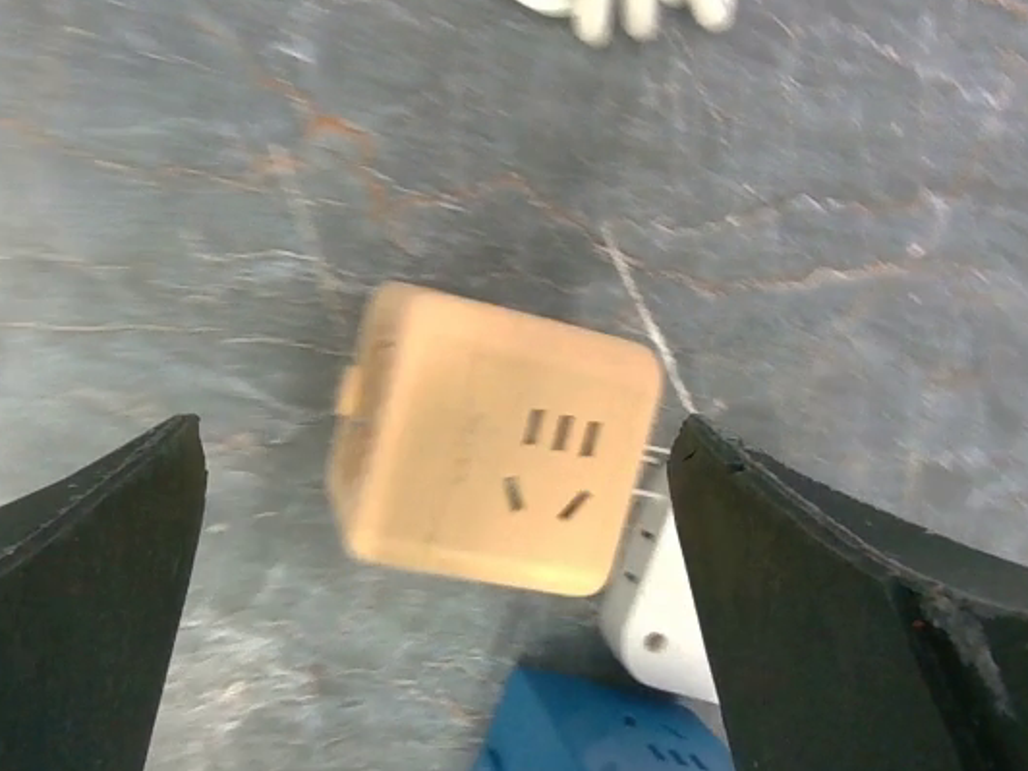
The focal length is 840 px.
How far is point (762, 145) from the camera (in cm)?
23.7
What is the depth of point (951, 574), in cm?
7.8
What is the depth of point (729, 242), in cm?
23.8
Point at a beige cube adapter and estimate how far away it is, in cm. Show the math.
Pixel: (499, 402)
Edge pixels: (454, 576), (520, 314)
Span in pixels = sqrt((520 - 454)^2 + (576 - 314)^2) = 270 px
Physical span ≈ 5.5 cm
Distance = focal length * physical span / span in pixels = 840 * 5.5 / 270 = 17.1 cm
